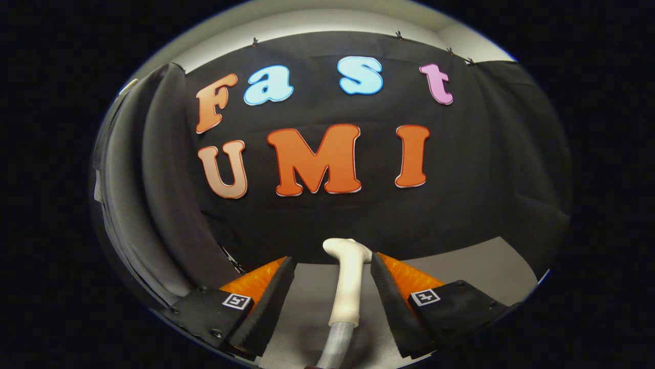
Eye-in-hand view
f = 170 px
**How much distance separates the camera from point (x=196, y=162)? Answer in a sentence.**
In camera coordinates, point (x=196, y=162) has a depth of 70.5 centimeters.

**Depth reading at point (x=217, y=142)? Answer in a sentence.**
From the lens, point (x=217, y=142) is about 66.0 centimeters away.

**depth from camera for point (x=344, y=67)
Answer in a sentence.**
Along the camera's viewing axis, point (x=344, y=67) is 53.7 centimeters out.

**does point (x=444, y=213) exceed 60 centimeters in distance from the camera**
yep

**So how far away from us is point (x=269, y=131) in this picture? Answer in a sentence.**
In camera coordinates, point (x=269, y=131) has a depth of 64.1 centimeters.

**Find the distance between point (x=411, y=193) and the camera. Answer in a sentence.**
Point (x=411, y=193) has a depth from the camera of 74.5 centimeters.

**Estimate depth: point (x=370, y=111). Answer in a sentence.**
The camera's distance to point (x=370, y=111) comes out to 61.1 centimeters.

